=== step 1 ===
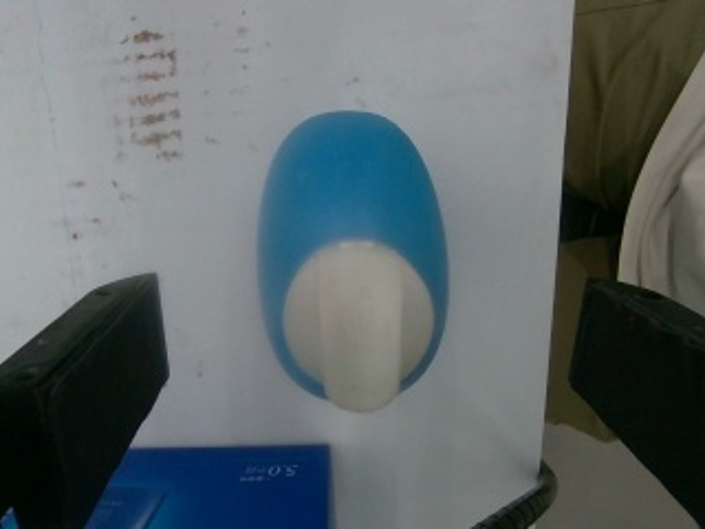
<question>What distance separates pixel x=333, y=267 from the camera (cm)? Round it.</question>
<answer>Around 10cm.</answer>
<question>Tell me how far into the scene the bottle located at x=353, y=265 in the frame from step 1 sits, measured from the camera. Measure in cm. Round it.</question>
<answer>Around 10cm.</answer>
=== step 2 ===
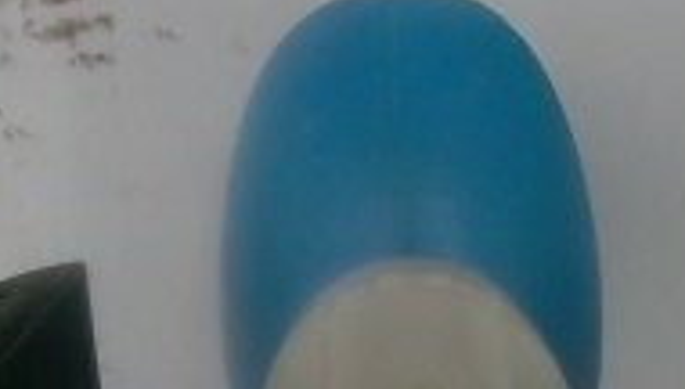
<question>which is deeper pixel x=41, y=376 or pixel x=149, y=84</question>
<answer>Pixel x=149, y=84.</answer>
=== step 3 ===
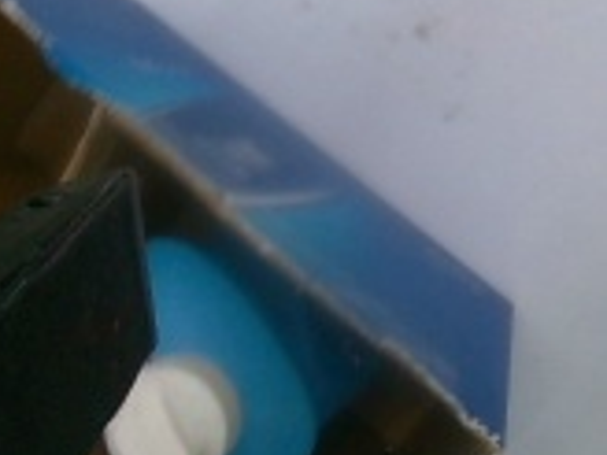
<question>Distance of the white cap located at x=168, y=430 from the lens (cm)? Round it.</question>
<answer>Around 21cm.</answer>
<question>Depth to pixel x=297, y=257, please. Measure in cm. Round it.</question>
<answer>Around 23cm.</answer>
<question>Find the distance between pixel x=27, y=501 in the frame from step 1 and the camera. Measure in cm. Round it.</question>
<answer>Around 6cm.</answer>
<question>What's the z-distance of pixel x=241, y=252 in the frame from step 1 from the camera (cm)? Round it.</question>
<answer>Around 29cm.</answer>
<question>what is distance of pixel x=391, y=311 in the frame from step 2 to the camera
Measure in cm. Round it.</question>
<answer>Around 8cm.</answer>
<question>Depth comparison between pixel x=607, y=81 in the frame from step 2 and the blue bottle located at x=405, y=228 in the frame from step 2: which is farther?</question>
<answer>Pixel x=607, y=81 in the frame from step 2.</answer>
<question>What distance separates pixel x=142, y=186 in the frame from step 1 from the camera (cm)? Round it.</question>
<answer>Around 28cm.</answer>
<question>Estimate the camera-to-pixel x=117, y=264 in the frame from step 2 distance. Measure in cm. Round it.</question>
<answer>Around 27cm.</answer>
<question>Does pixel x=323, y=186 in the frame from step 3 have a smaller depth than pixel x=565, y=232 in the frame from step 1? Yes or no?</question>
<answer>Yes.</answer>
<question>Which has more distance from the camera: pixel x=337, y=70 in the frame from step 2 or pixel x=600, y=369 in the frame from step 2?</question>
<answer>Pixel x=600, y=369 in the frame from step 2.</answer>
